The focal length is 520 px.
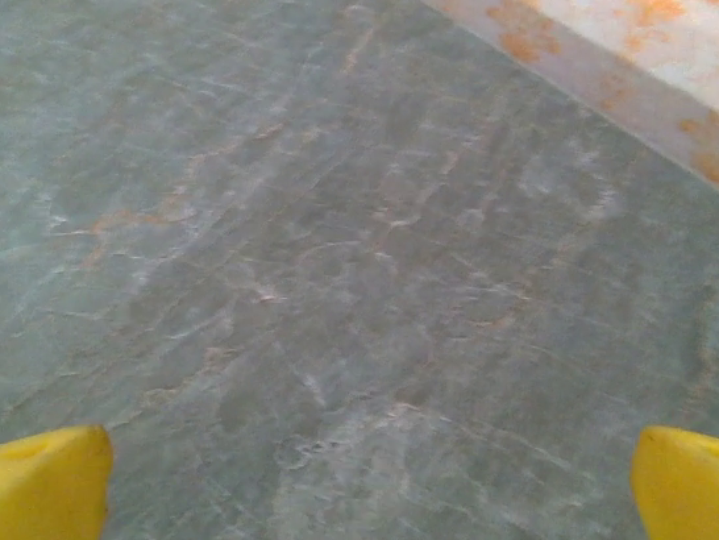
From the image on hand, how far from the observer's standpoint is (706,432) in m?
0.152

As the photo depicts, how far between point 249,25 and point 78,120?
106 millimetres

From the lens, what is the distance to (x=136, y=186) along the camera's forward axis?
0.226 meters

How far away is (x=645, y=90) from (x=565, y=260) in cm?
13.7

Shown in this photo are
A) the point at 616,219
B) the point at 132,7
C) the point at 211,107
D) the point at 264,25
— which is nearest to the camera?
the point at 616,219

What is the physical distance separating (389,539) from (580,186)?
151 mm

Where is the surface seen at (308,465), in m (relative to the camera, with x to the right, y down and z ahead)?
(-0.015, 0.059, 0.157)

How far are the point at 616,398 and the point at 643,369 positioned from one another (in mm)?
14

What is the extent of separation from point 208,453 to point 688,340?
16.0 centimetres

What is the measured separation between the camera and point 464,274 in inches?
7.44

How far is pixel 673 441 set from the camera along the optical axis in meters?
0.081

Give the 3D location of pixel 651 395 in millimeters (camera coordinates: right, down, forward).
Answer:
(92, 40, 160)

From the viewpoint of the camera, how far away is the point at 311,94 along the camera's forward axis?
0.825 feet

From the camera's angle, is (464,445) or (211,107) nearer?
(464,445)

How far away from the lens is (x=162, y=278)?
0.199 meters

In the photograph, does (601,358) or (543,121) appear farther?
(543,121)

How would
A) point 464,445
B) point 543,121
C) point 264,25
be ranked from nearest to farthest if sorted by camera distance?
point 464,445, point 543,121, point 264,25

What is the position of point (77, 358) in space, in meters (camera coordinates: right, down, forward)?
(-0.099, 0.031, 0.183)

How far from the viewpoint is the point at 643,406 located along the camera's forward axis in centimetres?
15.8

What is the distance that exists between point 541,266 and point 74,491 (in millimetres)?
159

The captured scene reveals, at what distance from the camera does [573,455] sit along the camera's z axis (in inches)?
6.00

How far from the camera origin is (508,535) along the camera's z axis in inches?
5.61
